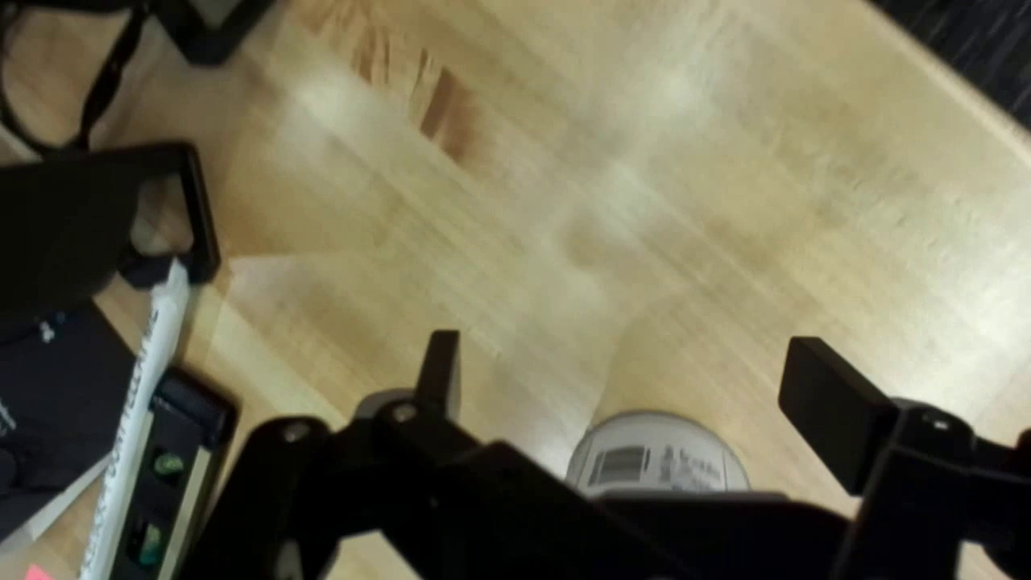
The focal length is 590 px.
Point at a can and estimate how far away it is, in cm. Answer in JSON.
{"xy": [649, 452], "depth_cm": 20.7}
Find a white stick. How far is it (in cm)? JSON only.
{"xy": [170, 295], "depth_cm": 29.0}
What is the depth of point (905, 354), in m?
0.208
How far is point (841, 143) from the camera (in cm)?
20.1
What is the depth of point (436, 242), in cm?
25.6
